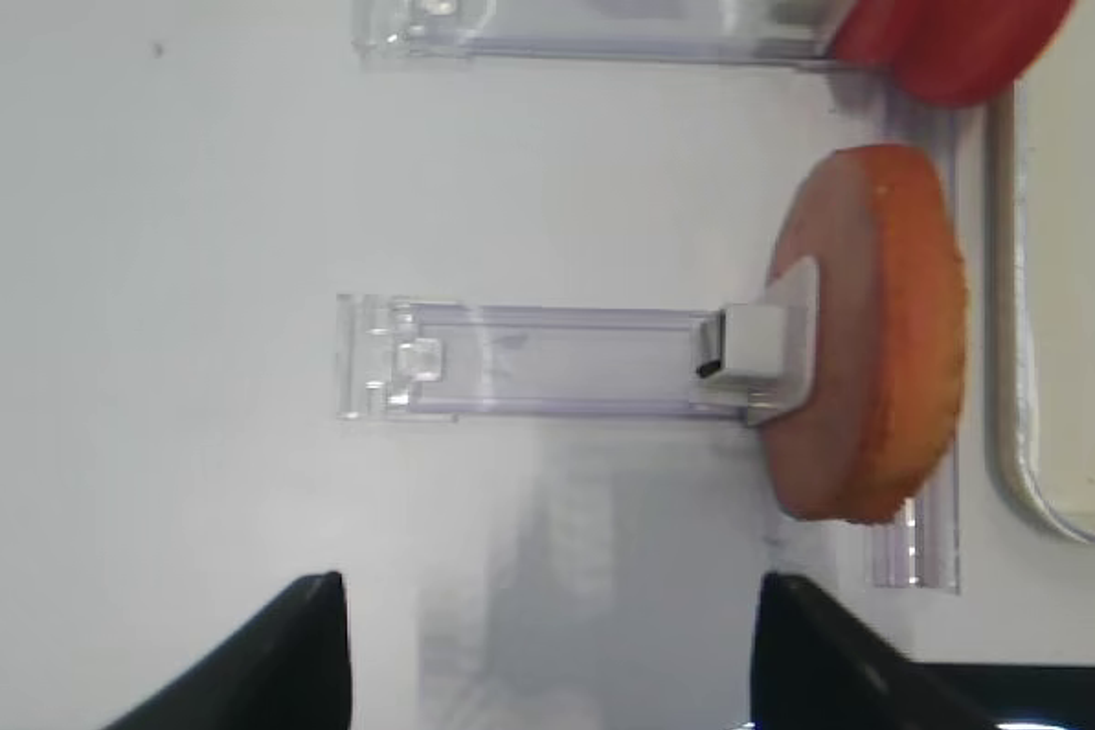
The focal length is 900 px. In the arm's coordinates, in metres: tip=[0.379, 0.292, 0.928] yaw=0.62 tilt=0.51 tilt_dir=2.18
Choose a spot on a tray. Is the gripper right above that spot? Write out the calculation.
Tray: at (1059, 142)
Where the gripper would land: (541, 559)
Gap right in the image ≈ 0.167 m
Gap up in the image ≈ 0.131 m
Image right, in the arm's axes = (cos(yaw), sin(yaw)) = (cos(0.62), sin(0.62)) = (0.814, 0.581)
Image up, in the arm's axes = (-sin(yaw), cos(yaw)) = (-0.581, 0.814)
Move = gap right * image right + gap up * image up = 0.167 * (0.814, 0.581) + 0.131 * (-0.581, 0.814) = (0.060, 0.204) m
New position = tip + move = (0.379, 0.292) + (0.060, 0.204) = (0.439, 0.496) m
Distance to move = sqrt(0.060^2 + 0.204^2) = 0.213 m
Lined up (within 0.02 m)? 0.213 >= 0.02, so no
